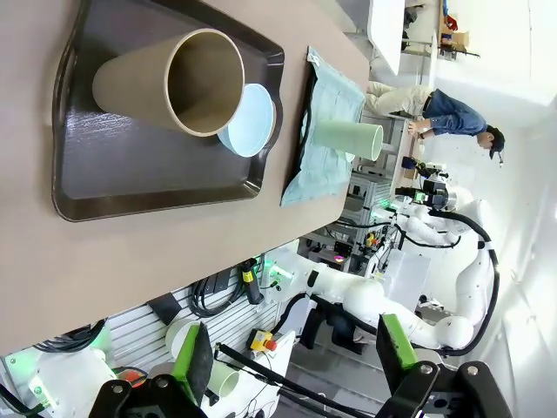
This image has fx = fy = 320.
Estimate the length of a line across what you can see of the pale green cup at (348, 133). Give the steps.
Actual size ≈ 7.1 cm
Edges: (345, 151), (350, 122)
Size in the image = √((350 - 345)² + (151 - 122)²) = 29 px
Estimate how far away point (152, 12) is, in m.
0.31
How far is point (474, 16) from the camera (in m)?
3.26
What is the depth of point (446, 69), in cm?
313.5
